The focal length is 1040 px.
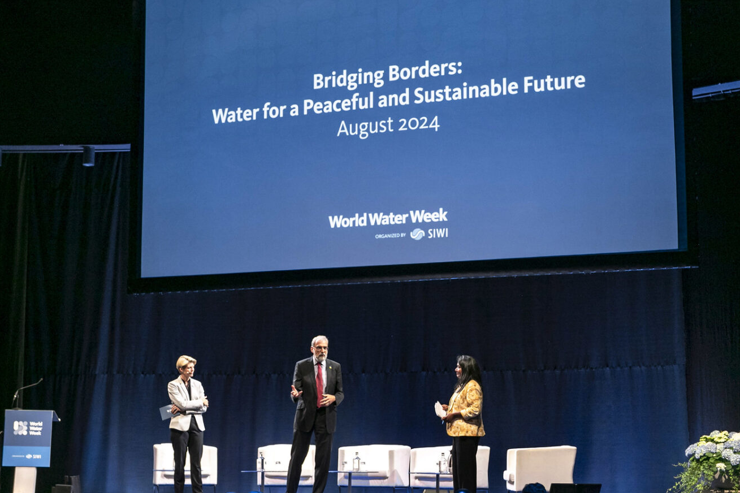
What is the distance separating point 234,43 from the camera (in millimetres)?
8317

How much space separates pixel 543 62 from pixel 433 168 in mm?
1084

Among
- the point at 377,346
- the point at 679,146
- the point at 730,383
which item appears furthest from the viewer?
the point at 377,346

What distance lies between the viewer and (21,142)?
1004cm

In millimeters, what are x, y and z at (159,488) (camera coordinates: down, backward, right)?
(2581, -11087, -2246)

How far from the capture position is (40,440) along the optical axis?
30.6ft

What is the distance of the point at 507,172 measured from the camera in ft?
24.2

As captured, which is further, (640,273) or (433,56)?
(640,273)

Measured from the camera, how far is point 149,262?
8.37m

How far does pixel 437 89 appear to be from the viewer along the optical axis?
768 centimetres

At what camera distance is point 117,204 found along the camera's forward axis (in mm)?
11686

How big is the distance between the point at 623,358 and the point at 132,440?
5407 mm

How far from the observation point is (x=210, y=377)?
11616 mm

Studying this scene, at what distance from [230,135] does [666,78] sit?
332cm

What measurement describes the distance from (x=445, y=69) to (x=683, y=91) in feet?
5.64

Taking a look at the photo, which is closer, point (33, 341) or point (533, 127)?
point (533, 127)

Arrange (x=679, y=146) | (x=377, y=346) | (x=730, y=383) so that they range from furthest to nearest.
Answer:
(x=377, y=346), (x=730, y=383), (x=679, y=146)

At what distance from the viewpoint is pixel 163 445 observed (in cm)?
1038

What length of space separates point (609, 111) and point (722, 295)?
3.25 m

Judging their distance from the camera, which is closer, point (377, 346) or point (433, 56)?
point (433, 56)

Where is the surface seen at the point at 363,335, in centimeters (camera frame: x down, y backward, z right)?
(96, -1126, -7)

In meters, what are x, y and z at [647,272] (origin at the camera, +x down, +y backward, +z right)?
(0.26, -10.23, 2.74)

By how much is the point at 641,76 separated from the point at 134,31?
4128 mm
